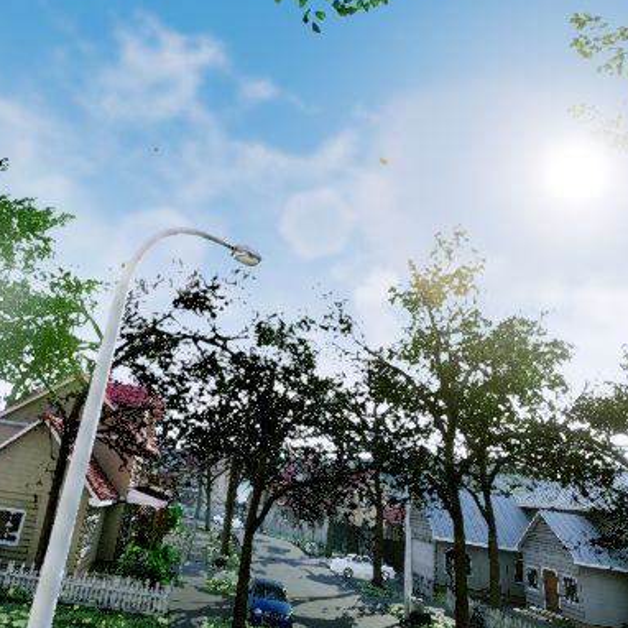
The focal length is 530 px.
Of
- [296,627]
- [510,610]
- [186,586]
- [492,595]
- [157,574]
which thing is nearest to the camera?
[157,574]

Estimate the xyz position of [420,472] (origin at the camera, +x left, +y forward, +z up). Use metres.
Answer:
(-4.72, 27.32, -7.18)

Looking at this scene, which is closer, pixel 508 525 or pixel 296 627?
pixel 296 627

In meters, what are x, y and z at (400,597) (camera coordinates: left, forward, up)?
(-4.83, 36.40, -16.93)

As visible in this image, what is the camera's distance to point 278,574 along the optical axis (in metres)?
38.4

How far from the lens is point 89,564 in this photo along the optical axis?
89.1 feet

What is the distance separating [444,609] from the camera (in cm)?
3479

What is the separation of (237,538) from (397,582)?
22.5 metres

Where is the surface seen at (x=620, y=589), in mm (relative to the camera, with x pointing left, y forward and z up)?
(-16710, 34778, -14870)

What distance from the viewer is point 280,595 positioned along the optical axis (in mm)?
24758

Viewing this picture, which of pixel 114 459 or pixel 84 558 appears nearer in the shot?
pixel 84 558

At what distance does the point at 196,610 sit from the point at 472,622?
15.7 meters

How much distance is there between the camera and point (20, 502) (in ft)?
78.9

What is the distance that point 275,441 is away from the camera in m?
20.7

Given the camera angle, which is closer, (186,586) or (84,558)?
(84,558)

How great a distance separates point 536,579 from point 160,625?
27.5m

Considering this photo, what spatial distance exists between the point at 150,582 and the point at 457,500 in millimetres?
14553

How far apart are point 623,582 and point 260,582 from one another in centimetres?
2255

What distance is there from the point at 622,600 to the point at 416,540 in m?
14.4

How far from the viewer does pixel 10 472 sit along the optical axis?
24282 mm

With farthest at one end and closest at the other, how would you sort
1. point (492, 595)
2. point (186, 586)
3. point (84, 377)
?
point (492, 595), point (84, 377), point (186, 586)

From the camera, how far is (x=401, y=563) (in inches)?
1901

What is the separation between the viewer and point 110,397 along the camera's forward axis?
31189mm
